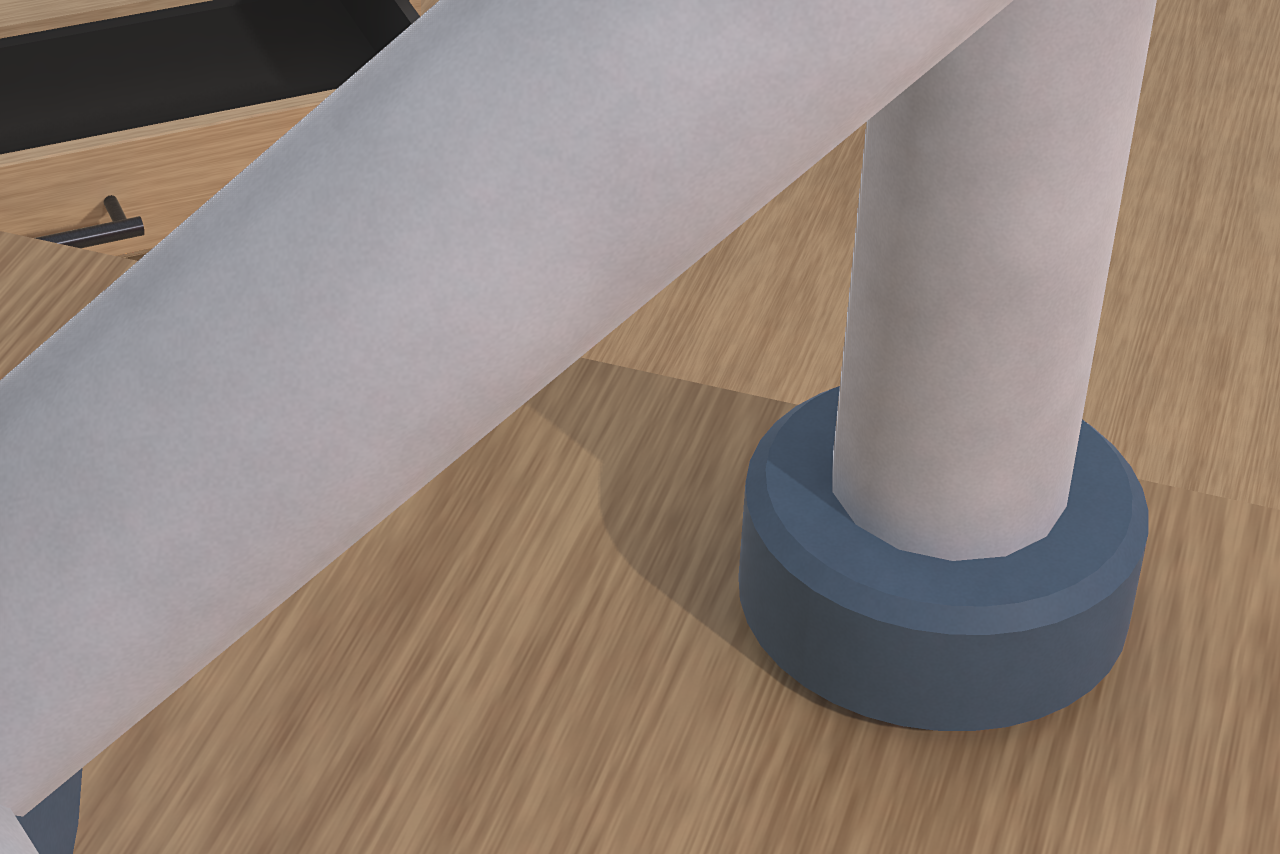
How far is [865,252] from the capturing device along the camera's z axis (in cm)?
48.9

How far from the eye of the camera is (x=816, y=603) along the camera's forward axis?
20.23 inches

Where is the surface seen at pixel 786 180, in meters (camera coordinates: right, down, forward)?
(0.020, -0.033, 0.344)

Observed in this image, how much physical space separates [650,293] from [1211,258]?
1829mm

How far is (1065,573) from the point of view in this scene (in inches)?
20.20

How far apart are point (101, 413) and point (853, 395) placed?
0.21 m

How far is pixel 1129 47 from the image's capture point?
450 mm

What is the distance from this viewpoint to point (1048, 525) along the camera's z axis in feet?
1.71

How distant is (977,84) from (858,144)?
5.905 feet

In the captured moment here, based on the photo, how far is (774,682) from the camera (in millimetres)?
536

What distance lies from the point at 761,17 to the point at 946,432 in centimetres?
18.8

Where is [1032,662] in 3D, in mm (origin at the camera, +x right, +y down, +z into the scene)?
(79, 47, 512)

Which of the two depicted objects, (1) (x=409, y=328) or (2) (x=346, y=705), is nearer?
(1) (x=409, y=328)

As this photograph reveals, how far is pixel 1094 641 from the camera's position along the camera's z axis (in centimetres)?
52.0

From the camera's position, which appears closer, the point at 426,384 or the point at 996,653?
the point at 426,384

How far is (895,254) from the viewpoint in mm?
479

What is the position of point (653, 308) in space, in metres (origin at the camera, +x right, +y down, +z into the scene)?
(0.011, -0.095, 2.032)

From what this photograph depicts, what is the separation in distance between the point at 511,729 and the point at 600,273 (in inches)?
8.11

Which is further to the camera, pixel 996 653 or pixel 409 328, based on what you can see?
pixel 996 653

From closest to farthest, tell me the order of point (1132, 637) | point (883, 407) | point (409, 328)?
point (409, 328), point (883, 407), point (1132, 637)

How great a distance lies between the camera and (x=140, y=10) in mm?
1521

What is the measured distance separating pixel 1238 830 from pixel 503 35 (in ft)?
0.85

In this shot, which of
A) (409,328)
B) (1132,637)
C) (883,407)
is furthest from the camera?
(1132,637)
